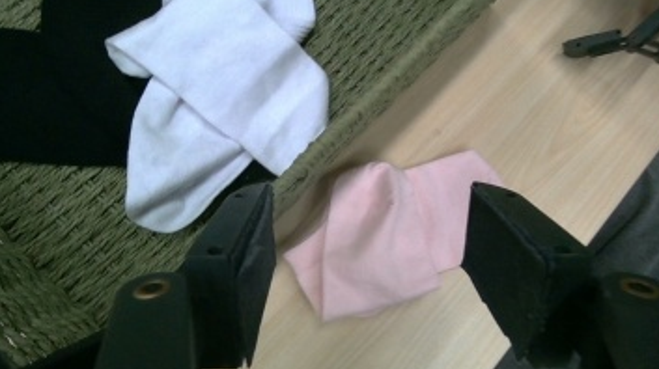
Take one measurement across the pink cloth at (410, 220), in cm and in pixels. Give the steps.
True size ≈ 16.4 cm
Edges: (298, 277), (496, 177)
Apparent size = sqrt((496 - 298)^2 + (277 - 177)^2) = 222 px
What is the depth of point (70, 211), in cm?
25.5
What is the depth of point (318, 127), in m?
0.268
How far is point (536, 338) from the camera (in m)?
0.074
